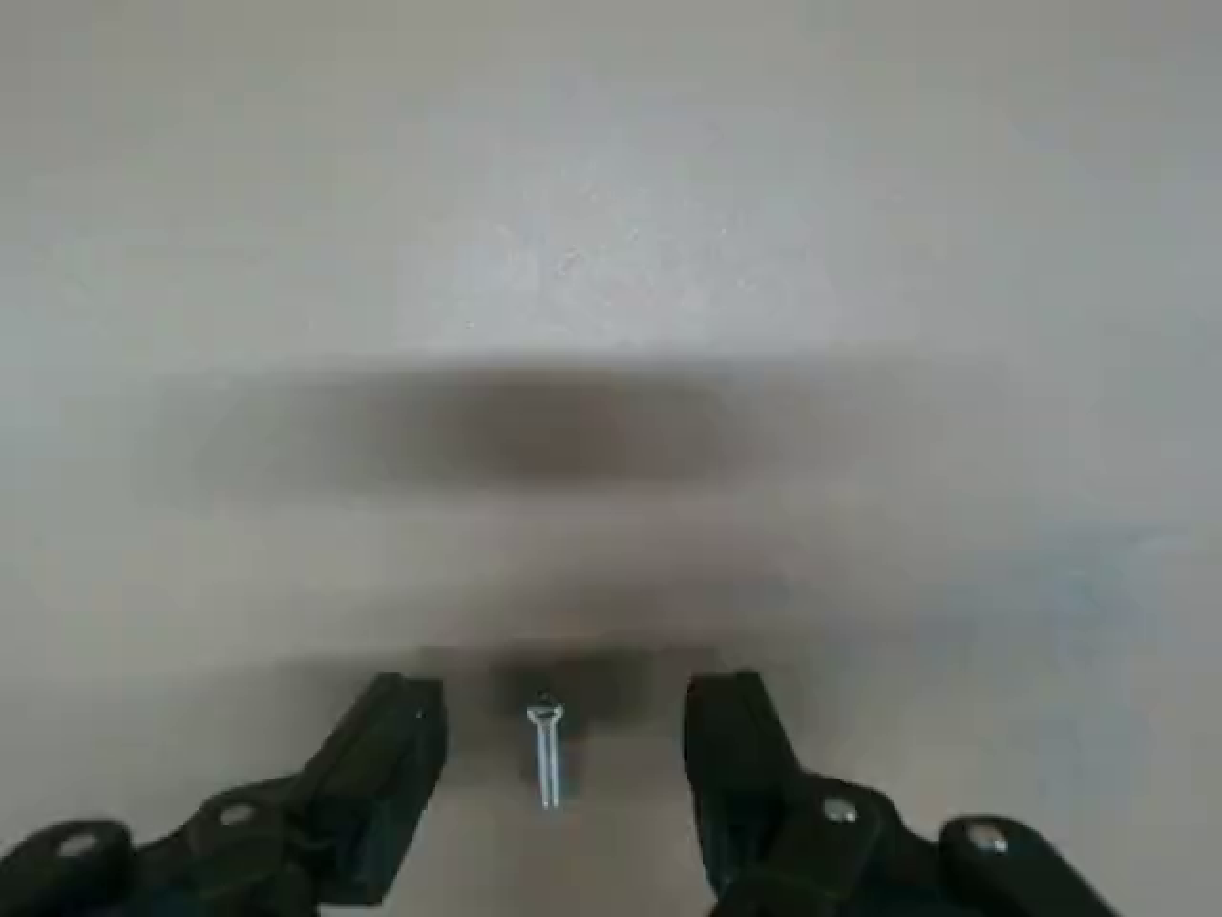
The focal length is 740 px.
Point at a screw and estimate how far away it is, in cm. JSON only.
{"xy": [548, 749], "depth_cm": 18.0}
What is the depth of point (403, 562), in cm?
17.5
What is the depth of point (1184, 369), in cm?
17.5
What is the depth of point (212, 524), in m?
0.172
